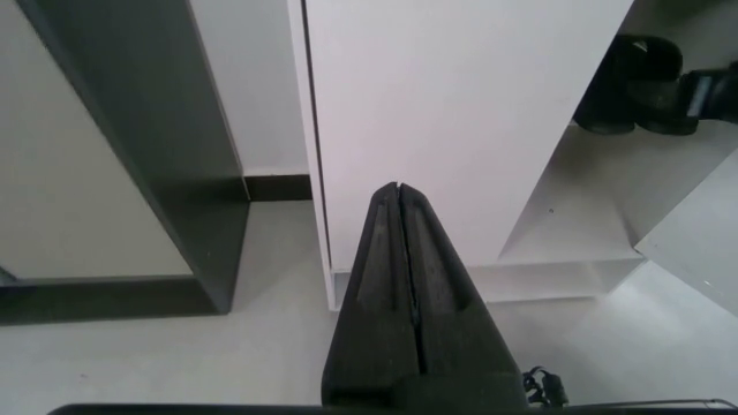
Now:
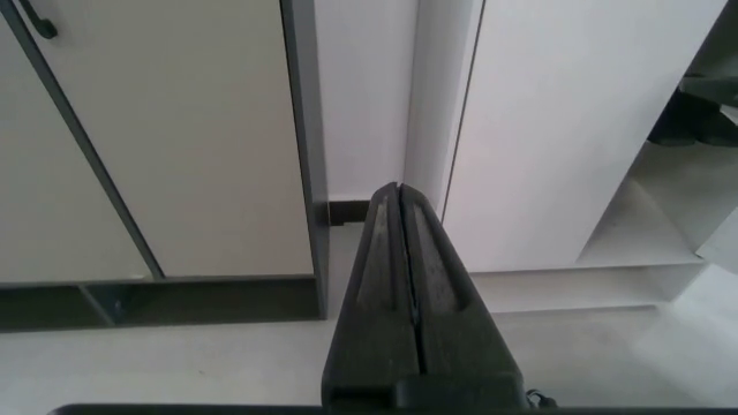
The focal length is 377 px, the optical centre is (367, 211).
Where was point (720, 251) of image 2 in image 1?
[659, 249]
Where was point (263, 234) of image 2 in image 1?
[115, 236]
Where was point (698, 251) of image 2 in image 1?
[637, 246]
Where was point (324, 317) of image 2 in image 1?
[225, 311]
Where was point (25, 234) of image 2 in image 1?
out of view
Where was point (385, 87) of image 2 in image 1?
[285, 45]
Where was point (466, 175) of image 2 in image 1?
[342, 173]
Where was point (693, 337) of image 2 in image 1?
[626, 331]
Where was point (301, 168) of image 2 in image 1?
[130, 166]
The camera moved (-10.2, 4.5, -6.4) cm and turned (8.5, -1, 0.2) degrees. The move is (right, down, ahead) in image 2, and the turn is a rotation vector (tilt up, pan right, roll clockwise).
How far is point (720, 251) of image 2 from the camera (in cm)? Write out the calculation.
Same point in image 1: (659, 249)
Lens distortion: small
Corrected for the turn = (659, 249) rotated by (-8.5, 1, -0.2) degrees = (678, 307)
Shift in y = 307 - 251 = 56 px
Pixels from centre = 307 - 211 = 96 px
Depth = (focal length * move down - pixels from centre * move ahead) / shift = (377 * 4.5 - 96 * (-6.4)) / 56 = (1696.5 - (-614.4)) / 56 = 2310.9 / 56 = 41.3 cm
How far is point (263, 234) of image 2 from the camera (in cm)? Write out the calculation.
Same point in image 1: (115, 236)
Lens distortion: small
Corrected for the turn = (115, 236) rotated by (-8.5, 1, -0.2) degrees = (119, 293)
Shift in x = 119 - 263 = -144 px
Pixels from centre = 119 - 367 = -248 px
Depth = (focal length * move right - pixels from centre * move ahead) / shift = (377 * (-10.2) - (-248) * (-6.4)) / (-144) = (-3845.4 - 1587.2) / (-144) = -5432.6 / (-144) = 37.7 cm
